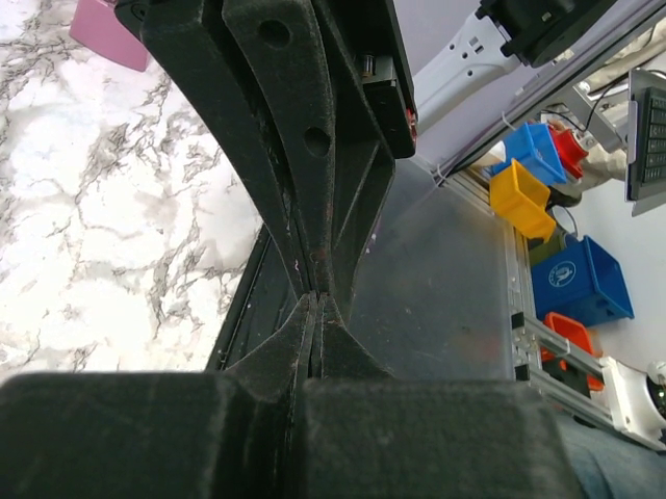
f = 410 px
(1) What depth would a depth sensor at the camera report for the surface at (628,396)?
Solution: That's 81.5 centimeters.
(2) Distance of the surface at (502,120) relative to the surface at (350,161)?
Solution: That's roughly 69.5 centimeters.
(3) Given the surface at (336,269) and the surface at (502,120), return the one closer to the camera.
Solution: The surface at (336,269) sits closer.
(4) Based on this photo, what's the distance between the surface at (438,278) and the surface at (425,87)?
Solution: 37.4 centimeters
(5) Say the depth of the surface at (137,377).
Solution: It's about 3.5 centimeters away.
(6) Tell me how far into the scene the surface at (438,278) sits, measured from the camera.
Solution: 72.9 centimeters, roughly.
